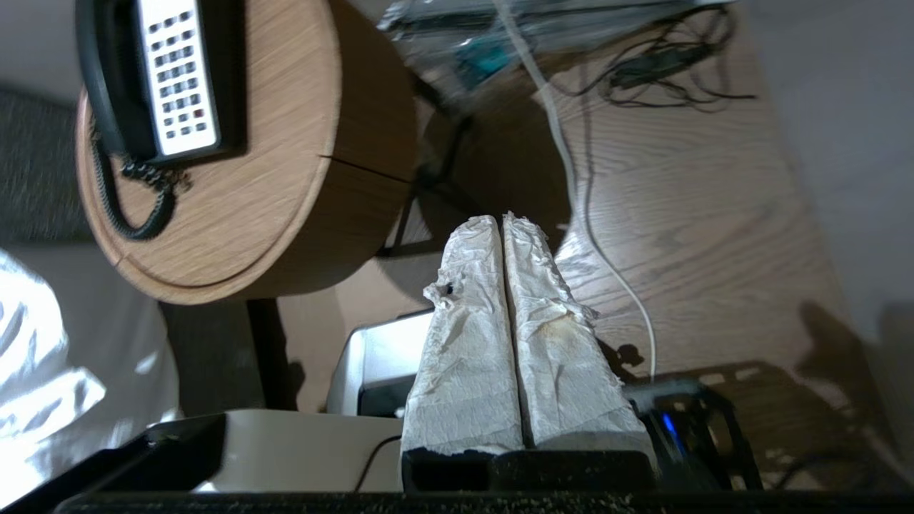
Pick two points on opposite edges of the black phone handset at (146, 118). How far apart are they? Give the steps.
Real size ≈ 15.1 cm
Edges: (93, 120), (245, 117)
Size in the image = √((245 - 93)² + (120 - 117)²) = 152 px
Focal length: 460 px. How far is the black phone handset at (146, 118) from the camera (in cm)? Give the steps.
Depth = focal length · real size / size in the image = 460 · 15.1 / 152 = 45.7 cm
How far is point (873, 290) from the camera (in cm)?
61.9
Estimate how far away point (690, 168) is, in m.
0.827
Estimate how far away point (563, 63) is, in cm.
90.8
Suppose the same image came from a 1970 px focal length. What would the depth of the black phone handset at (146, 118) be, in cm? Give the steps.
Depth = focal length · real size / size in the image = 1970 · 15.1 / 152 = 195.7 cm
